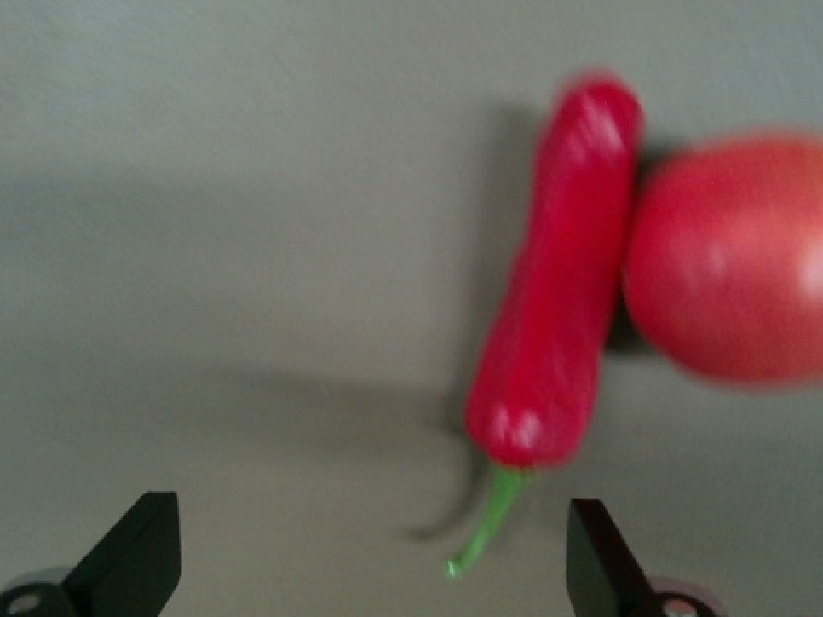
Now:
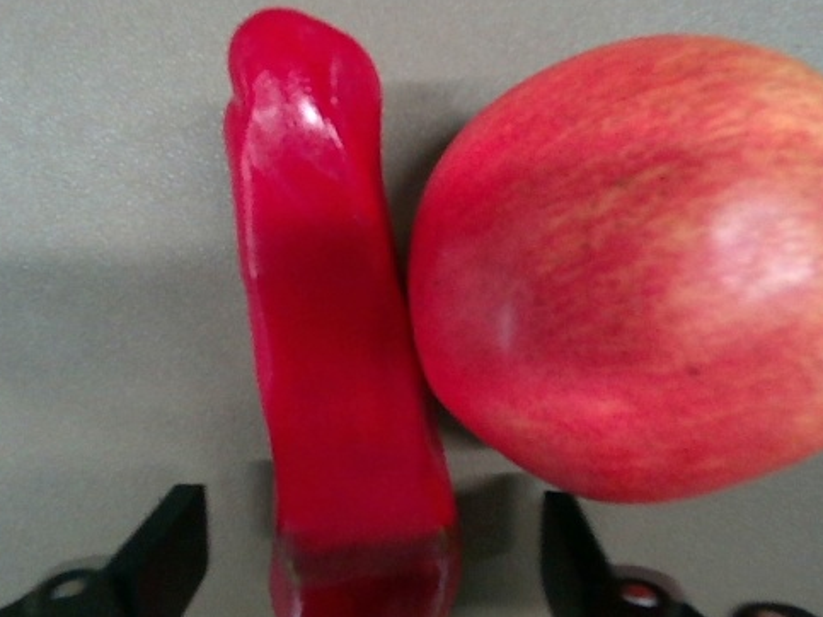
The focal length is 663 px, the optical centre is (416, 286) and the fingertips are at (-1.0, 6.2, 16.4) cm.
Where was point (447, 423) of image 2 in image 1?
[615, 340]
